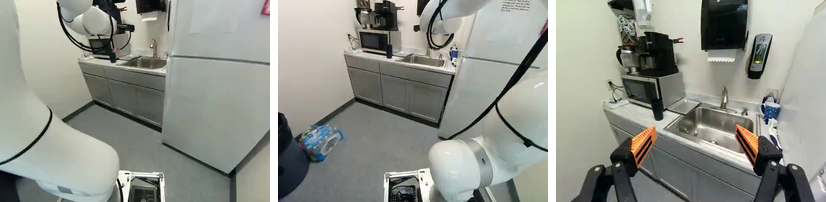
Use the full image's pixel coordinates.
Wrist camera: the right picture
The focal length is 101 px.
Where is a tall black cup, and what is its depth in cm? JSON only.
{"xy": [658, 109], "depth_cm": 79.1}
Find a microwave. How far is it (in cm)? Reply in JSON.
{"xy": [642, 89], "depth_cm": 92.2}
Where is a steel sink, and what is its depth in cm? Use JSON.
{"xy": [714, 123], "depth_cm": 101.4}
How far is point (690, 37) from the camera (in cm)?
95.8
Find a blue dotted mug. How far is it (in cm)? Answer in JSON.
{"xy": [771, 110], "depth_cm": 73.0}
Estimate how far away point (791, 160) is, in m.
0.419
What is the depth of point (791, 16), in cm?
59.5
